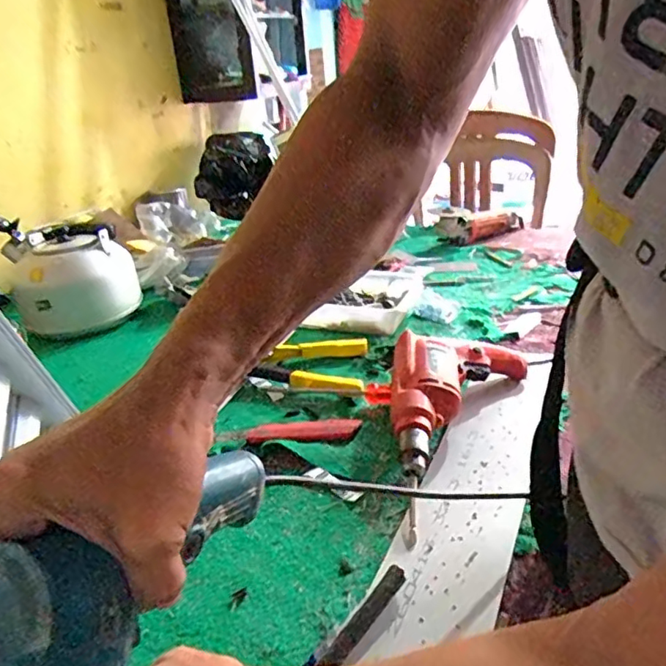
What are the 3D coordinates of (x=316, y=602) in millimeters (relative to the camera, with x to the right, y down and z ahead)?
(-14, 226, 467)

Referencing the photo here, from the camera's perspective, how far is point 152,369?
0.885ft

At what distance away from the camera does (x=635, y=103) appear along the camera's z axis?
0.232 meters

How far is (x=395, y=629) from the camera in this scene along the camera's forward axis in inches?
16.93

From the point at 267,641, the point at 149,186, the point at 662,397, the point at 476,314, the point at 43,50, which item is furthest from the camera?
the point at 149,186

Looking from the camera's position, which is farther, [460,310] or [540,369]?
[460,310]

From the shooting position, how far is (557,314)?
92.2cm

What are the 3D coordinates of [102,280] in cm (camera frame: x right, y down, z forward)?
(-42.3, -9.6, 103.0)

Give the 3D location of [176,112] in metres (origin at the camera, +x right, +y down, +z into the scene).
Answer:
(-0.518, -0.731, 1.881)

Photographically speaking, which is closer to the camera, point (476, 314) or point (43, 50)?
point (476, 314)

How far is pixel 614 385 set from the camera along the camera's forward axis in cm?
34.4

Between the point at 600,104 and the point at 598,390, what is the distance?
0.185 m

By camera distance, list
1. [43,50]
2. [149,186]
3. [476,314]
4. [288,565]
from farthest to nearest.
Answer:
1. [149,186]
2. [43,50]
3. [476,314]
4. [288,565]

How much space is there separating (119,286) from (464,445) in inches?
28.40

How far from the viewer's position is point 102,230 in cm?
103.0

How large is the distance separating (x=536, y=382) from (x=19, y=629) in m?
0.640

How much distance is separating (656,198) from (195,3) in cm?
193.1

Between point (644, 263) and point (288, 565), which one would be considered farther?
point (288, 565)

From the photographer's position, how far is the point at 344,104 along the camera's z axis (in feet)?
1.119

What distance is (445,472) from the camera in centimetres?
59.3

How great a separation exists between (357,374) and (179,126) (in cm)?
143.2

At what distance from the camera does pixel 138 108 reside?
1726mm

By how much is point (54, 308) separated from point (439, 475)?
28.87 inches
